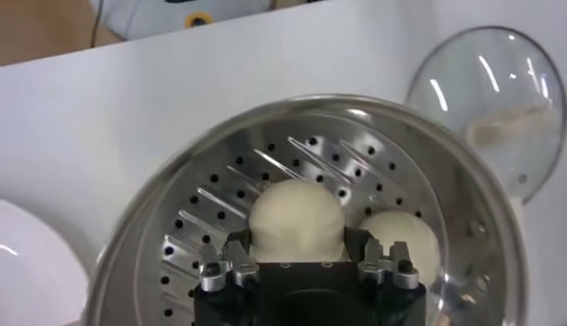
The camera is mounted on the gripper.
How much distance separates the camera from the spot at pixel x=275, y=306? That's 5.1 inches.
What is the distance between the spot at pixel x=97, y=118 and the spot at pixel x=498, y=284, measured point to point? Around 17.2 inches, point to point.
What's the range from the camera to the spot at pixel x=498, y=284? About 8.8 inches from the camera.
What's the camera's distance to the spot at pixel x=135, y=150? That's 14.2 inches.
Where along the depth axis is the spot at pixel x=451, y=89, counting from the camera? Around 16.8 inches.
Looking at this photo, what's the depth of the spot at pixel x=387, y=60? Around 16.2 inches.
